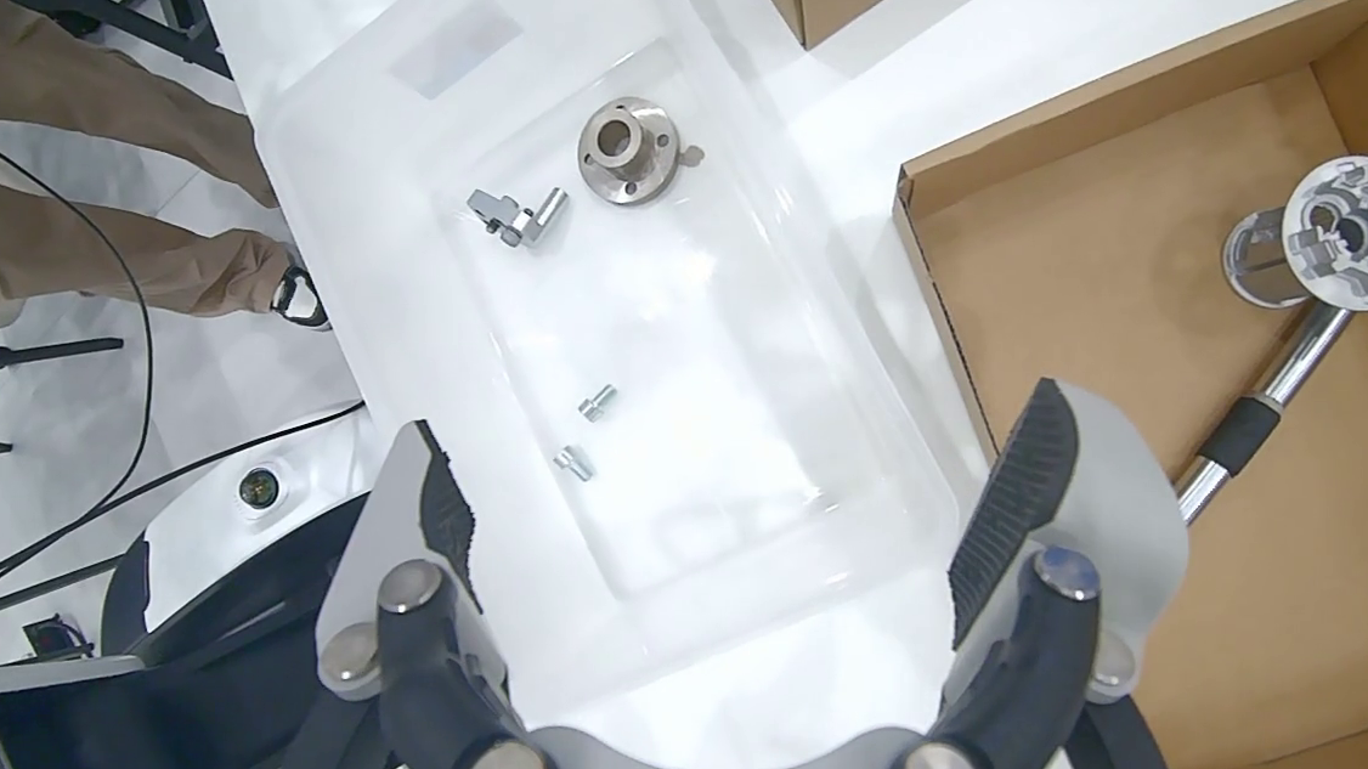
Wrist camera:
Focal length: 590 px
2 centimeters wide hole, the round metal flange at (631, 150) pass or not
no
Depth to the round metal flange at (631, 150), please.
The distance from the camera to the round metal flange at (631, 150) is 11.9 inches.
